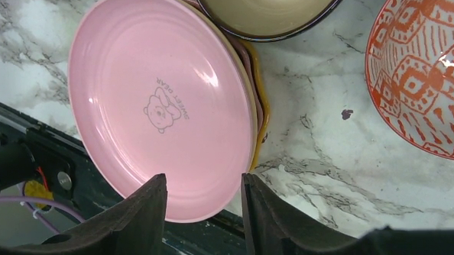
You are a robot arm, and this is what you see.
<question>Would pulling the red-patterned bowl at (x=412, y=52) to the right bring it closer to the centre of the photo?</question>
<answer>no</answer>
<question>Would the centre of the photo get closer to the red-patterned bowl at (x=412, y=52) if the red-patterned bowl at (x=412, y=52) were nudged slightly rightward?</question>
<answer>no</answer>
